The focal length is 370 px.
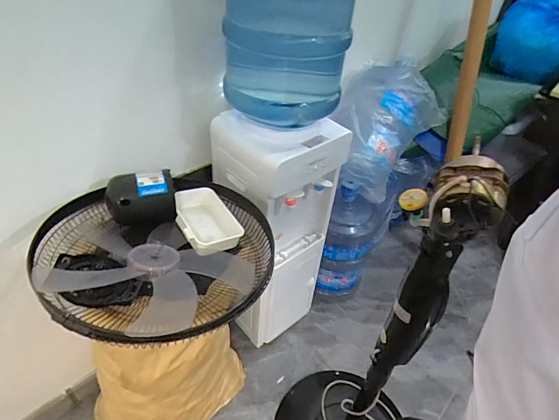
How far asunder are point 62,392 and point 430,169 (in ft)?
5.016

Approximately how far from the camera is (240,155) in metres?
0.860

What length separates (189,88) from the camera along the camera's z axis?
889 millimetres

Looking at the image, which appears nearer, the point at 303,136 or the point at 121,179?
the point at 121,179

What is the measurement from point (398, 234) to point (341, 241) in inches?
21.97

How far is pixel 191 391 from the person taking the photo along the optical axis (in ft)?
2.776

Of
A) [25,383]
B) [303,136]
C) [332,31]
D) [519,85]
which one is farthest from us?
[519,85]

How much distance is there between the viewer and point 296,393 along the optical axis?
46.90 inches

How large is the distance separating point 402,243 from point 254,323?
0.790m

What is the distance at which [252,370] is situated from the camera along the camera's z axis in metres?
1.212

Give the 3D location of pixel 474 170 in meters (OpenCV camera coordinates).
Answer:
(0.229, -0.047, 0.437)

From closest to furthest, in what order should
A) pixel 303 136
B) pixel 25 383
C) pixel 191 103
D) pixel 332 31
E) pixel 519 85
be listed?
pixel 332 31
pixel 303 136
pixel 191 103
pixel 25 383
pixel 519 85

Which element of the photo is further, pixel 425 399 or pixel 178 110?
pixel 425 399

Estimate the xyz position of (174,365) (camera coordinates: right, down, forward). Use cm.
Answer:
(-21.5, 31.7, 76.2)

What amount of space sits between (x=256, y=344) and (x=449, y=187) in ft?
3.346

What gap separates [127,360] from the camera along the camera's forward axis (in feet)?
2.402

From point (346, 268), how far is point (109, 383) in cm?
80.4

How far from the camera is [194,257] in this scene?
28.19 inches

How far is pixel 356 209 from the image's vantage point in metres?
1.254

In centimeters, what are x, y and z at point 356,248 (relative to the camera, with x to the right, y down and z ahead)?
(25.6, 12.9, 123.9)

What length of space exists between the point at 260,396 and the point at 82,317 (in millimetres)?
727

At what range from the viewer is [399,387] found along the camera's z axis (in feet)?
4.114

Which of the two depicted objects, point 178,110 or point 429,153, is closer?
point 178,110
